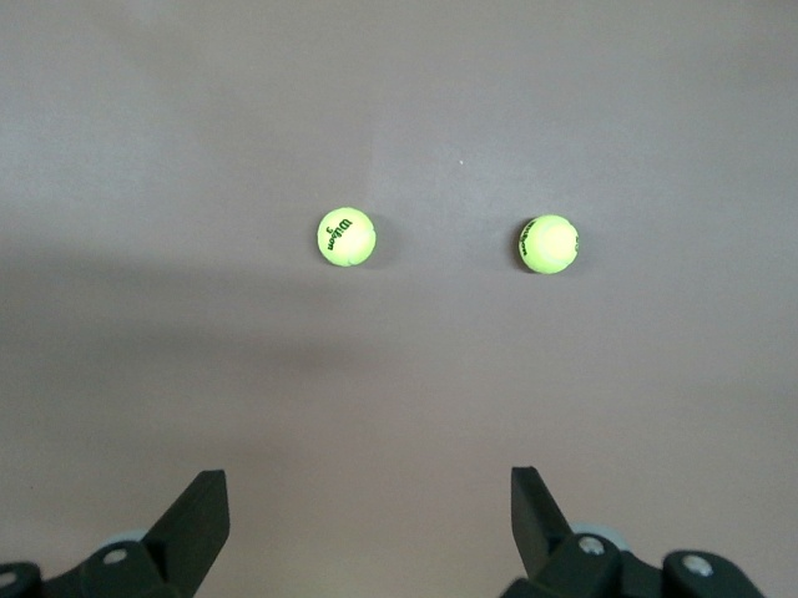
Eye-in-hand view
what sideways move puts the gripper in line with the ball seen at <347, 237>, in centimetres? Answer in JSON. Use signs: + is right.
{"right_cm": -4.7}
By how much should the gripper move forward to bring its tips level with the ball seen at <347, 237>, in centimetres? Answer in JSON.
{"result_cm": 39.0}
